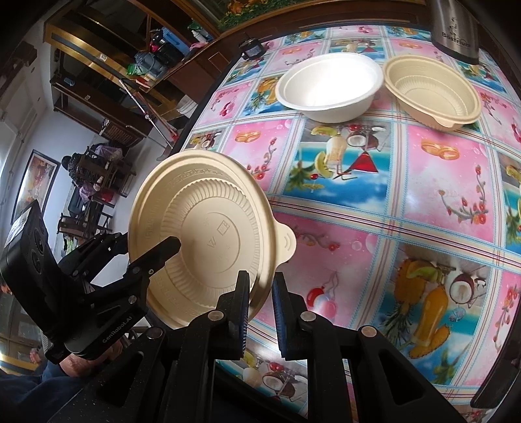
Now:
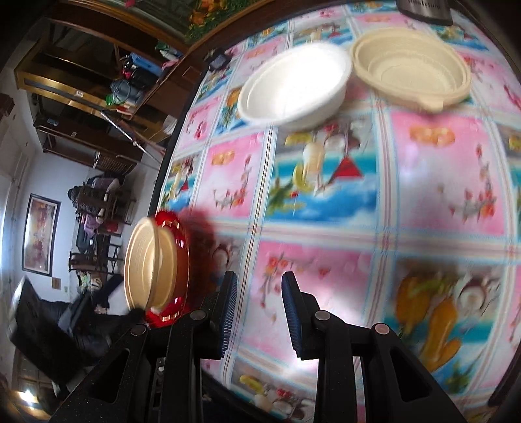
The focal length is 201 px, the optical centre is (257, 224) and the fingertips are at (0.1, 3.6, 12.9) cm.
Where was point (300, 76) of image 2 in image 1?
[333, 79]
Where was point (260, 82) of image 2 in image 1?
[299, 75]
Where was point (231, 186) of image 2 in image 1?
[253, 162]
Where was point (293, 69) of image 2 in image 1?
[329, 70]
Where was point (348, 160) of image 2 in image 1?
[366, 156]
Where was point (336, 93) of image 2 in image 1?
[365, 99]
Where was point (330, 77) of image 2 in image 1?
[361, 84]
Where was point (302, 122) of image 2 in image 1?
[330, 118]
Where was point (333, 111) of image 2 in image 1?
[359, 113]
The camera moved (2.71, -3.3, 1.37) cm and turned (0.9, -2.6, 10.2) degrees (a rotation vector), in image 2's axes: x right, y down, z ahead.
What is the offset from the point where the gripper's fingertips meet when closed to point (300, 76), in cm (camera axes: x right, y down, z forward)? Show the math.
Same point in image 1: (333, 79)
Lens distortion: too large to triangulate
Depth ≈ 21.4 cm
Right of the camera ≈ 5.8 cm
Down from the camera ≈ -20.2 cm
From the fingertips = (right, down, depth) − fingertips = (5.8, -20.2, 21.4) − (0.1, 3.6, 12.9) = (5.7, -23.8, 8.5) cm
Between the fingers? no
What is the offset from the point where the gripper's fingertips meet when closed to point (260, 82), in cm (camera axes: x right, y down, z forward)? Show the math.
Same point in image 1: (299, 75)
Lens distortion: too large to triangulate
Depth ≈ 22.6 cm
Right of the camera ≈ 0.4 cm
Down from the camera ≈ -19.6 cm
From the fingertips = (right, down, depth) − fingertips = (0.4, -19.6, 22.6) − (0.1, 3.6, 12.9) = (0.3, -23.2, 9.7) cm
Between the fingers? no
